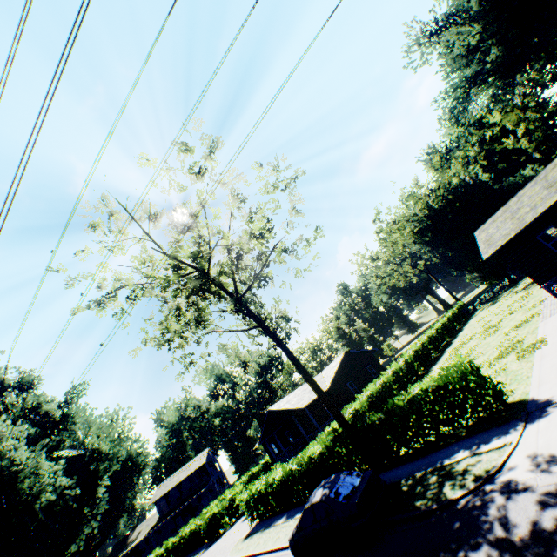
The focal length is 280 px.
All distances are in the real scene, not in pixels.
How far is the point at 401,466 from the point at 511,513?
641 centimetres

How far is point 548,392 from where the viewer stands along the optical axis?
8.93 meters

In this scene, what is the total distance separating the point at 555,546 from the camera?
184 inches

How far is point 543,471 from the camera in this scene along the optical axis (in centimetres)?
626

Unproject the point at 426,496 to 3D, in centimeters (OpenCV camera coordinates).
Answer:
(448, 662, 846)

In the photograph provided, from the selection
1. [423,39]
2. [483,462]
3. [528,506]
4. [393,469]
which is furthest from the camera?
[423,39]

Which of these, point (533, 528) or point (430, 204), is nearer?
point (533, 528)

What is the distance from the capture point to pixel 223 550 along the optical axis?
69.8 ft

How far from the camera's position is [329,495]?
955cm

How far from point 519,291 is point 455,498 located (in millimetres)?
31496

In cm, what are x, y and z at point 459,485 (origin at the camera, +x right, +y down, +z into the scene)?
(507, 578, 779)

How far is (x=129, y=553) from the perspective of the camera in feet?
153

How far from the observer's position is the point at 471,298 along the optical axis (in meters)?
78.6

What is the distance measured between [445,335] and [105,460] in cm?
4094

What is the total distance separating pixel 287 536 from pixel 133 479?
233 ft

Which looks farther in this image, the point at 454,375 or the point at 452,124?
the point at 452,124

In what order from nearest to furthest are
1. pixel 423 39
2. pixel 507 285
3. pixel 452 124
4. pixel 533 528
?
pixel 533 528 → pixel 423 39 → pixel 507 285 → pixel 452 124

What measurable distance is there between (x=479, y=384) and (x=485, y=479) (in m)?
3.62

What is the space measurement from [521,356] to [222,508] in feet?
106

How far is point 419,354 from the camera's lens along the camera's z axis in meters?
31.0

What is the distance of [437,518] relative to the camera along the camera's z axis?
24.3 feet

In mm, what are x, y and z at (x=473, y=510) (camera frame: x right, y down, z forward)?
(4708, 5589, 6711)

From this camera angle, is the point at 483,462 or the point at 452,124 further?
the point at 452,124
